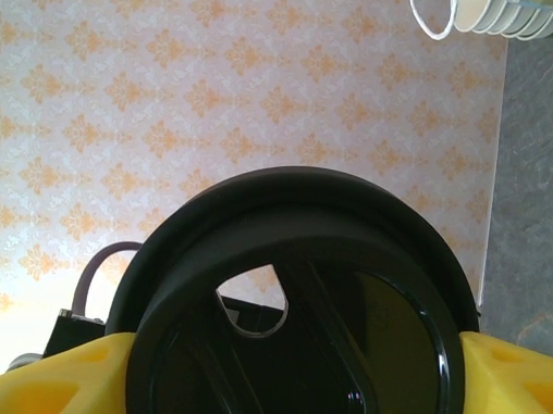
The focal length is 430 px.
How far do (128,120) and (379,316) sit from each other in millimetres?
670

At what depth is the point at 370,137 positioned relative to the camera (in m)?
0.705

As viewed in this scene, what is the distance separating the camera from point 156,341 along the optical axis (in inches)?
3.11

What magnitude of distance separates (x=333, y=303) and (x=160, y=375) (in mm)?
36

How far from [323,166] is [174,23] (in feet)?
1.077

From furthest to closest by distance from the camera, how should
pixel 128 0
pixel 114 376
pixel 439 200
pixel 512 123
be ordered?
pixel 439 200 → pixel 128 0 → pixel 512 123 → pixel 114 376

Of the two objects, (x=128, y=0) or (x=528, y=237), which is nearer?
(x=528, y=237)

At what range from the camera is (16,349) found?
2.364 feet

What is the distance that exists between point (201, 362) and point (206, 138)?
2.074 feet

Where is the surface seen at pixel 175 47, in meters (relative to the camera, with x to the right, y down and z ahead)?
(-0.158, -0.252, 0.671)

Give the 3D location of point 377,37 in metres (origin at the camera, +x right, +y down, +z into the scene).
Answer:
(0.166, -0.280, 0.685)

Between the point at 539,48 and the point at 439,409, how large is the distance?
2.013ft

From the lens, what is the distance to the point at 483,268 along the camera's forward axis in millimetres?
665

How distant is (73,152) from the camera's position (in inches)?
26.95

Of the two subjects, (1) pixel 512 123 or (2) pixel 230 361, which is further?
(1) pixel 512 123

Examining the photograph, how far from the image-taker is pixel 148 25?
66.6 cm

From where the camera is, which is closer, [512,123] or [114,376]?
[114,376]

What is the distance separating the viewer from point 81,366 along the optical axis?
0.255 feet

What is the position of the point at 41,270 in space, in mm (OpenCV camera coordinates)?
(-377, 101, 705)

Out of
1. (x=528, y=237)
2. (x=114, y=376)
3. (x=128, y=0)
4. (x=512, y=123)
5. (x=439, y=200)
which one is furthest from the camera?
(x=439, y=200)

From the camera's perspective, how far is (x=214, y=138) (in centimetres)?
69.2

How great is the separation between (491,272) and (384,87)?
34.1 cm

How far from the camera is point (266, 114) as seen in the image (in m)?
0.691
